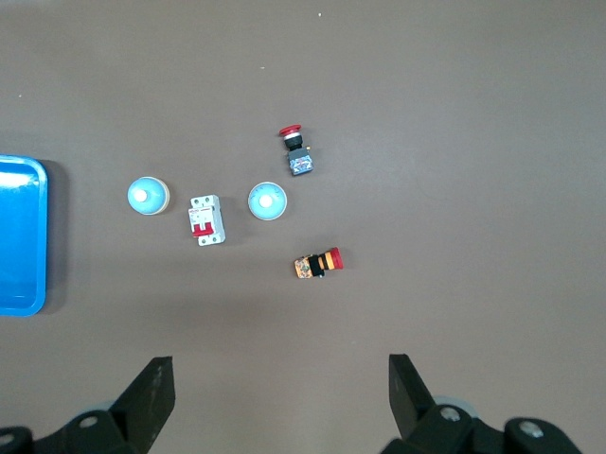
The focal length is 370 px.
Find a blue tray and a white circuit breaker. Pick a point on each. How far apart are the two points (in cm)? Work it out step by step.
Blue tray: pixel (24, 184), depth ≈ 61.1 cm
White circuit breaker: pixel (204, 218), depth ≈ 56.0 cm
Difference across the image ≈ 32.6 cm
Depth difference = 61.1 - 56.0 = 5.1 cm
Distance = √(difference across the image² + depth difference²) = √(32.6² + 5.1²) = 33.0 cm
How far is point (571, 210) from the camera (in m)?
0.63
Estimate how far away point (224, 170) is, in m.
0.62
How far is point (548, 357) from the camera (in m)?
0.65
